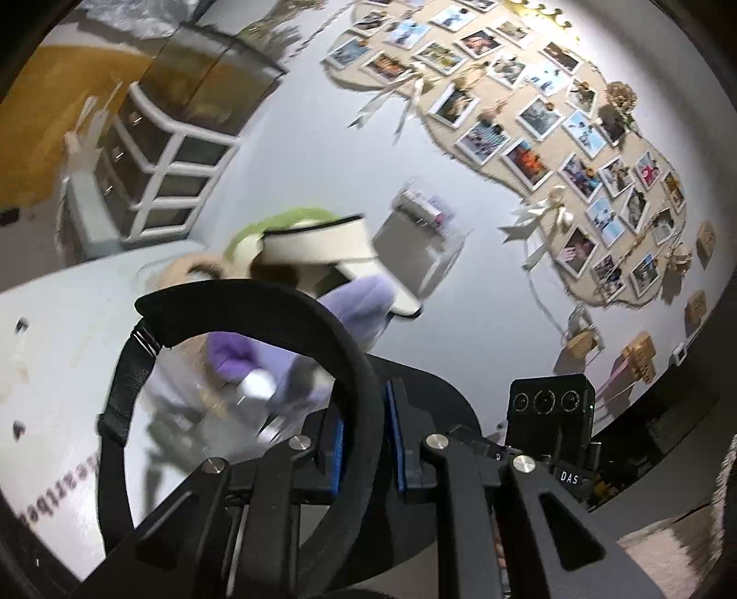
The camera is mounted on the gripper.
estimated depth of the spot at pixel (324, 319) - 0.126 meters.
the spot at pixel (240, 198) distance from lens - 0.579 meters.
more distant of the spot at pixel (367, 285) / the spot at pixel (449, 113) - The spot at pixel (449, 113).
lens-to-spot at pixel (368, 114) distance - 0.447 meters.
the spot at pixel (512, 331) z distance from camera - 0.503 meters.
